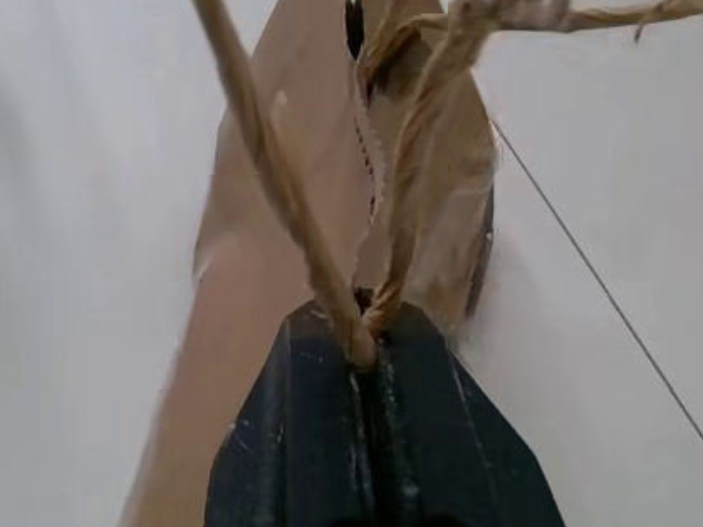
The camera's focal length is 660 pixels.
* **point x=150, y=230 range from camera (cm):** 24
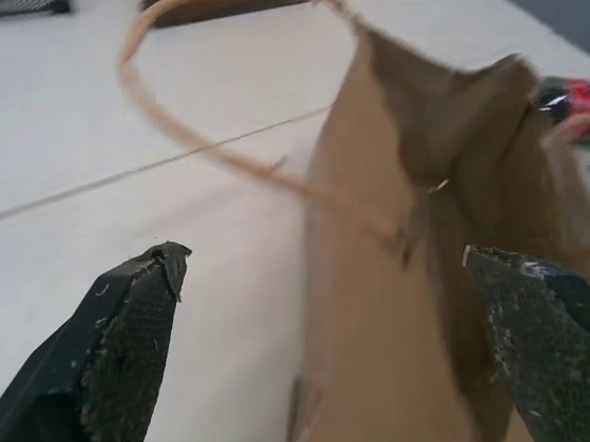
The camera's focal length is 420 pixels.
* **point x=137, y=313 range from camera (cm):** 7
